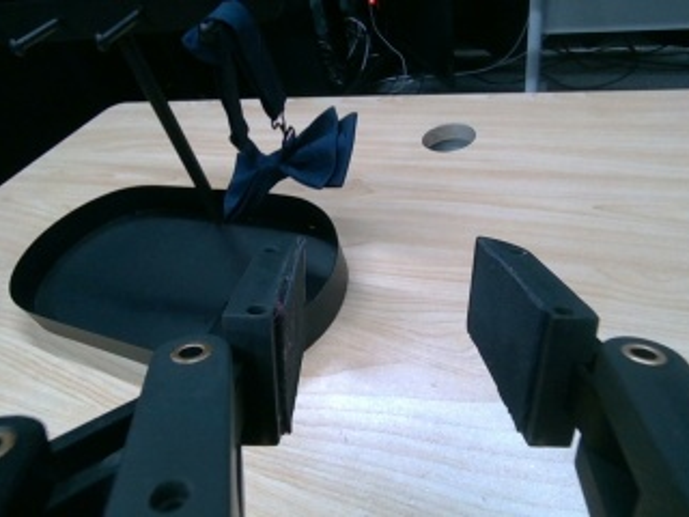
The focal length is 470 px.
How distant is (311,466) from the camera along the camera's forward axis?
0.243 meters

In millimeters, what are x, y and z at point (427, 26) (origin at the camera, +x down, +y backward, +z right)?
(-811, -1630, 291)

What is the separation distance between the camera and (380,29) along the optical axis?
1.881 meters

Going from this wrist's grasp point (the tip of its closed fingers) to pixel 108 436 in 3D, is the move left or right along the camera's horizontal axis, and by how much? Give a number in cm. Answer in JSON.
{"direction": "left", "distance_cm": 4.4}

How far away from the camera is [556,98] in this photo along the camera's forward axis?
0.446 m

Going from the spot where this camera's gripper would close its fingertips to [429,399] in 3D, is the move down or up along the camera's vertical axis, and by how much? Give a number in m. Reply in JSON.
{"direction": "down", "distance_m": 0.068}

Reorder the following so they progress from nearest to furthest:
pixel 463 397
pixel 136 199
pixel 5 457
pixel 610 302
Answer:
1. pixel 5 457
2. pixel 463 397
3. pixel 610 302
4. pixel 136 199

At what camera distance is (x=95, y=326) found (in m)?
0.359

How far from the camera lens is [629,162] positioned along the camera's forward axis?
356 millimetres

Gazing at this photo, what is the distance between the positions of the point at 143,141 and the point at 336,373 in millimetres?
461

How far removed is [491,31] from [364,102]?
1.669m

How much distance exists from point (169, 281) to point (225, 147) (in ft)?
0.686

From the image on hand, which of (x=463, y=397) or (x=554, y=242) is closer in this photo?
(x=463, y=397)

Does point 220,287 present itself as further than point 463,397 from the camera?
Yes

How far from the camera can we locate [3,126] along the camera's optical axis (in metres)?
1.097

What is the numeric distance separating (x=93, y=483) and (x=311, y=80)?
5.782ft

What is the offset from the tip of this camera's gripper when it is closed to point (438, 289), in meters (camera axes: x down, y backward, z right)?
(0.012, -0.196, 0.052)

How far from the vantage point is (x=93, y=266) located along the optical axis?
0.419 m

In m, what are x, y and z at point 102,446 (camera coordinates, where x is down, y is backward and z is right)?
(0.027, -0.067, -0.035)

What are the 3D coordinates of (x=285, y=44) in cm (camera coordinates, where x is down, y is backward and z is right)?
(-73.9, -161.2, -20.4)

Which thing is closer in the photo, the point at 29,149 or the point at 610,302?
the point at 610,302

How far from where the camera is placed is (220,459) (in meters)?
0.052

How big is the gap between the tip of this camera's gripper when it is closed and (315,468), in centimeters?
16.6

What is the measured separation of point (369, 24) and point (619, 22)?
899 mm

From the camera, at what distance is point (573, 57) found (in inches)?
72.65

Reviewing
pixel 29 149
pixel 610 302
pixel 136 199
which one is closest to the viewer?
pixel 610 302

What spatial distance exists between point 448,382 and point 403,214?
0.154 meters
